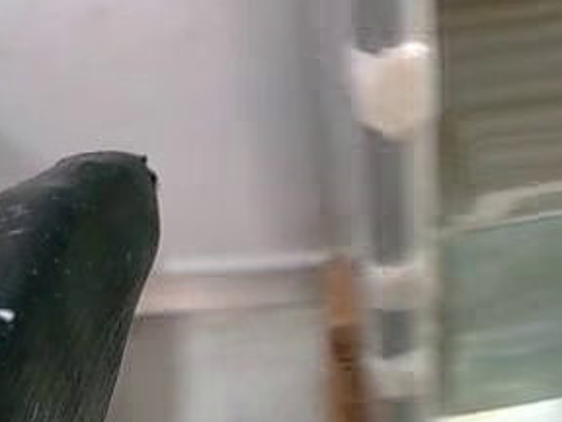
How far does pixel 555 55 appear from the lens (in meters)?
0.626

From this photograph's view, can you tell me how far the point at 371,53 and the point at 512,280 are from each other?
0.964 feet

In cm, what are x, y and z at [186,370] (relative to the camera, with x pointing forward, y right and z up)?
(105.6, -11.8, -20.3)

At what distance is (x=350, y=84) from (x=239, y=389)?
719 millimetres

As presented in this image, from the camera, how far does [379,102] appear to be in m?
0.362

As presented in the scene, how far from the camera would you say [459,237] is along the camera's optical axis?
0.542 meters

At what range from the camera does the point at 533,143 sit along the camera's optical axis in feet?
1.805

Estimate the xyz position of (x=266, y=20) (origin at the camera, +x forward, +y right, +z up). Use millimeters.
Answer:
(831, -14, 200)

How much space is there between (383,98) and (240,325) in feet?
2.516

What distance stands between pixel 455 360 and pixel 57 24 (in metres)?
0.534

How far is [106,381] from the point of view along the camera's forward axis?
0.092 m

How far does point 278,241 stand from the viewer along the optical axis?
1.020 meters

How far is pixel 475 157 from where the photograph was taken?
1.802 ft

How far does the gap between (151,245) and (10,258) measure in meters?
0.035

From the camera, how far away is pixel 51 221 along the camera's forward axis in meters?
0.078

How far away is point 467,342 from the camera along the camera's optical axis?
63.1 cm

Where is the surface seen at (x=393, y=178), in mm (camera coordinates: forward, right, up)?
(398, 57, 16)

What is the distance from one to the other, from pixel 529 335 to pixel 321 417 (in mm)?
397
